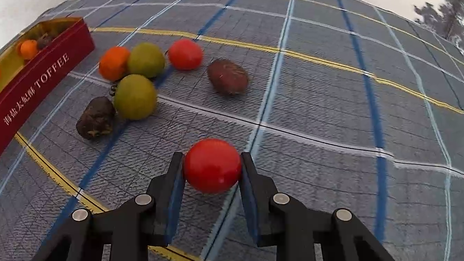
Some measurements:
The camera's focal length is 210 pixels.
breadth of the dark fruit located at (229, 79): 0.034 meters
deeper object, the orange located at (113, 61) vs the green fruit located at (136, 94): The orange
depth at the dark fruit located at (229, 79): 0.170 meters
